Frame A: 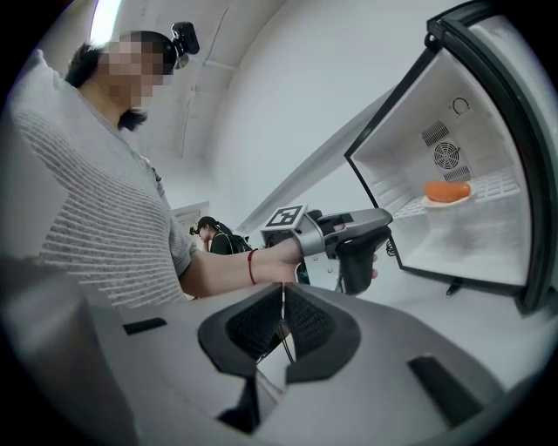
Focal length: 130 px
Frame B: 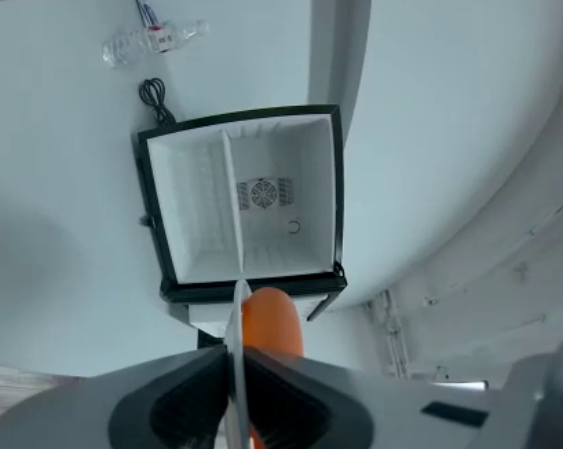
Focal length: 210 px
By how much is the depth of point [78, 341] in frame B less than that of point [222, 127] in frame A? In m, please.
1.33 m.
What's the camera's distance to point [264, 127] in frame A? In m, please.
Around 1.04 m.
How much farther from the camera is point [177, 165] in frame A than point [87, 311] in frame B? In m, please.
1.71 m.
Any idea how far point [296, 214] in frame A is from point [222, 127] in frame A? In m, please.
Around 2.02 m.
